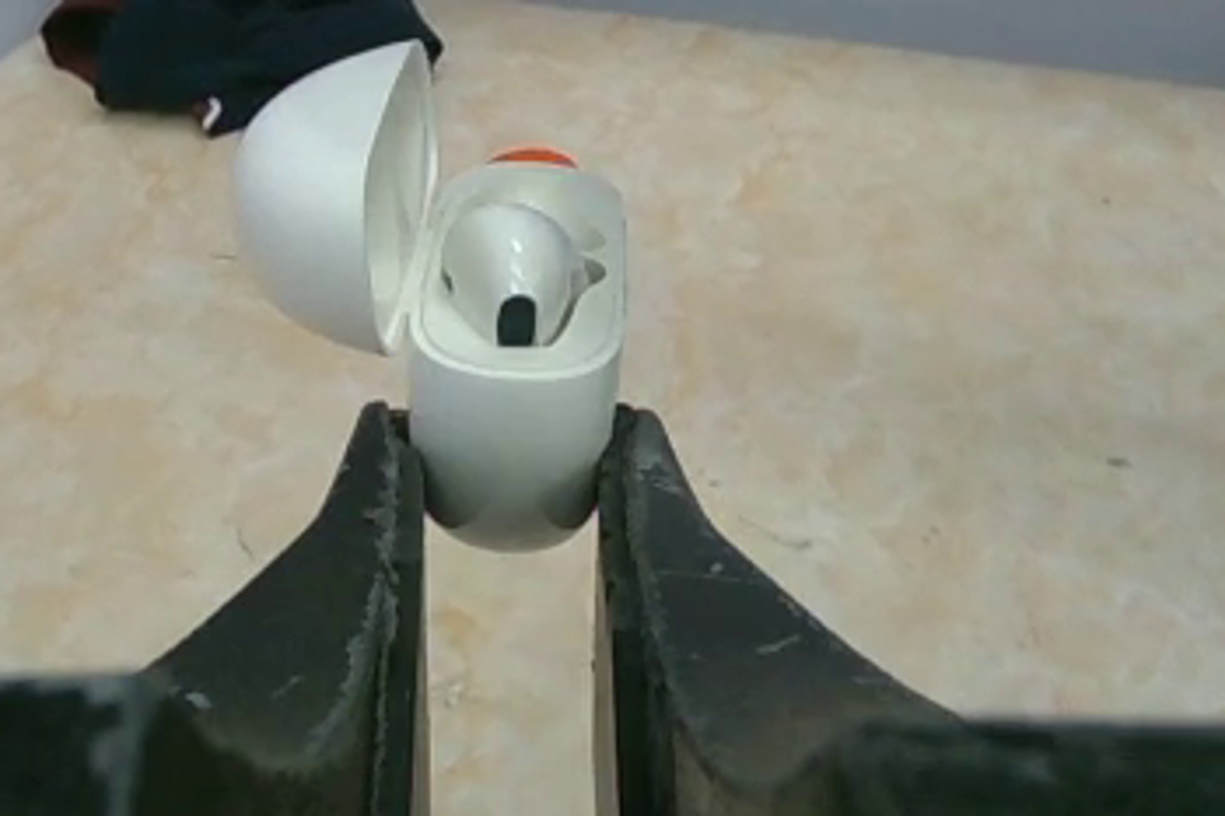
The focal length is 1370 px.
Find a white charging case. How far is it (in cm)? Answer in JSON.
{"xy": [348, 211], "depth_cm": 12.1}
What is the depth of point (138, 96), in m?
0.718
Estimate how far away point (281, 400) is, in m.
0.533
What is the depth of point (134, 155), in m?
0.694
